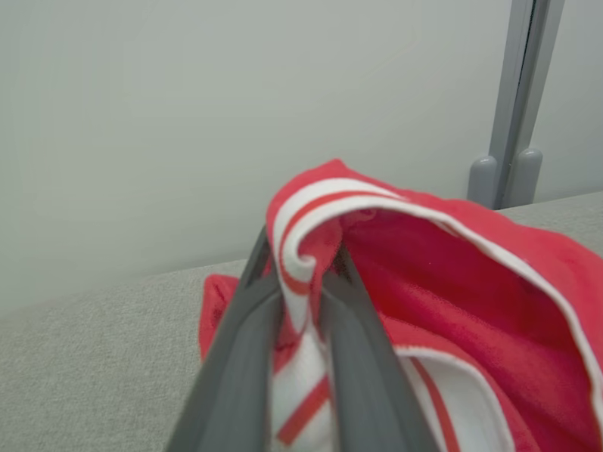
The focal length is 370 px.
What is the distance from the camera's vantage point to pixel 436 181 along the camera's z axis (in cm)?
56.5

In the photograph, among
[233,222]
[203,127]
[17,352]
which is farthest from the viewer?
[233,222]

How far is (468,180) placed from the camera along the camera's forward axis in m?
0.569

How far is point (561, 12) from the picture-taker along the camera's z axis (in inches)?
16.51

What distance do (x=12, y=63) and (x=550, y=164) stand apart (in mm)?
751

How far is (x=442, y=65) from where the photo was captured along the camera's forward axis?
1.487ft

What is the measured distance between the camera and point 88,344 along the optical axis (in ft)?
0.892

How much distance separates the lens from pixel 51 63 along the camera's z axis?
42.2cm

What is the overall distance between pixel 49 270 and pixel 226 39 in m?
0.498

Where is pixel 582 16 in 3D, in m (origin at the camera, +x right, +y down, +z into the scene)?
(0.346, -0.259, 0.422)

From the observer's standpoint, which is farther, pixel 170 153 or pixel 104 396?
pixel 170 153

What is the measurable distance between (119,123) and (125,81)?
0.196 feet

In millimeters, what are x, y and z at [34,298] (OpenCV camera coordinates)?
(-479, 130, 672)

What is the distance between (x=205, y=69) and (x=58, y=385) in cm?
35.5

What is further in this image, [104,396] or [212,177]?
[212,177]

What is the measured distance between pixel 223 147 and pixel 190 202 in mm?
111

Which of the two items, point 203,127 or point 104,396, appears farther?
point 203,127

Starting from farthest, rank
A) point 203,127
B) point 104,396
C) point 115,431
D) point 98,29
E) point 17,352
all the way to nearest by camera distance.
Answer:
1. point 203,127
2. point 98,29
3. point 17,352
4. point 104,396
5. point 115,431

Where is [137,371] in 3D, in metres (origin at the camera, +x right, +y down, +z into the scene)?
(-0.104, 0.093, 0.242)

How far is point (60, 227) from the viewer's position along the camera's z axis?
1.894ft

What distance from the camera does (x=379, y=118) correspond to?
494mm

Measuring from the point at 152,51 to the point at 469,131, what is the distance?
430mm

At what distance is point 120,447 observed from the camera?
0.670 ft
